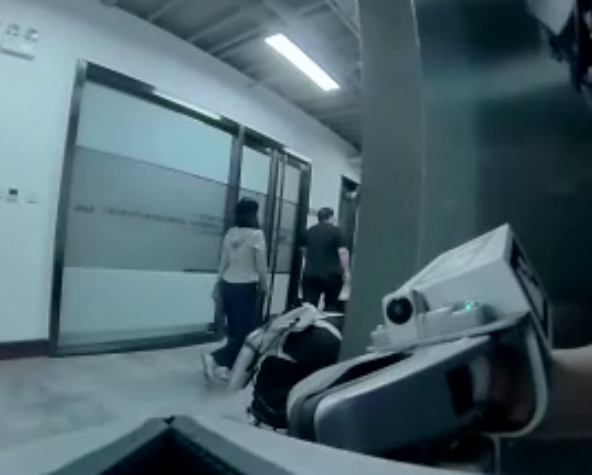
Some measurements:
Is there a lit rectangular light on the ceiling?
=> Yes, there is one.
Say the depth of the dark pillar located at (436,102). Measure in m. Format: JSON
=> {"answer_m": 0.77}
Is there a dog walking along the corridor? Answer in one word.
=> No
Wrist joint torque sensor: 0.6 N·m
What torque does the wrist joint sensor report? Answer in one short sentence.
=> The wrist joint sensor reports 0.6 N·m.
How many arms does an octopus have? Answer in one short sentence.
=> An octopus has eight arms.
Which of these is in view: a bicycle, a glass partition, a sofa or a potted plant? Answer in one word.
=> Partition
